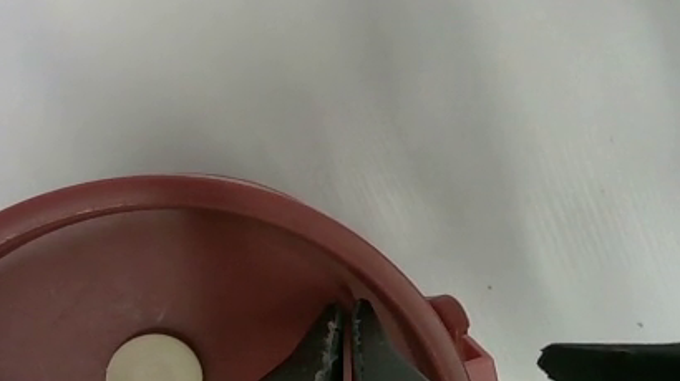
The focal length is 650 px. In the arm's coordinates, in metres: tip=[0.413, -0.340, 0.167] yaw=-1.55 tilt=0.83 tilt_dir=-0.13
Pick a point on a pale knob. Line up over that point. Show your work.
Pale knob: at (155, 380)
Going straight down, the gripper lands at: (291, 254)
Error right in the picture ≈ -0.041 m
Error up in the picture ≈ -0.013 m
Picture right, in the arm's axes = (cos(yaw), sin(yaw)) = (cos(-1.55), sin(-1.55)) = (0.021, -1.000)
Picture up, in the arm's axes = (-sin(yaw), cos(yaw)) = (1.000, 0.021)
Move = error right * picture right + error up * picture up = -0.041 * (0.021, -1.000) + (-0.013) * (1.000, 0.021) = (-0.014, 0.041) m
New position = tip + move = (0.413, -0.340) + (-0.014, 0.041) = (0.399, -0.299) m
Distance to move = sqrt((-0.014)^2 + 0.041^2) = 0.043 m
Lined up before moving (within 0.02 m)? 0.043 >= 0.02, so no
